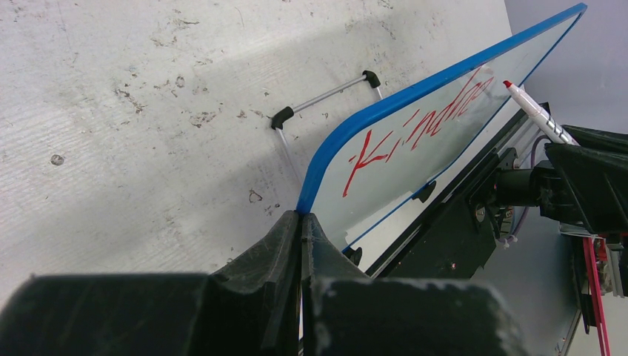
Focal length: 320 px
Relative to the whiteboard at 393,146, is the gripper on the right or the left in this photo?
left
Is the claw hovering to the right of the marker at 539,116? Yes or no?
no
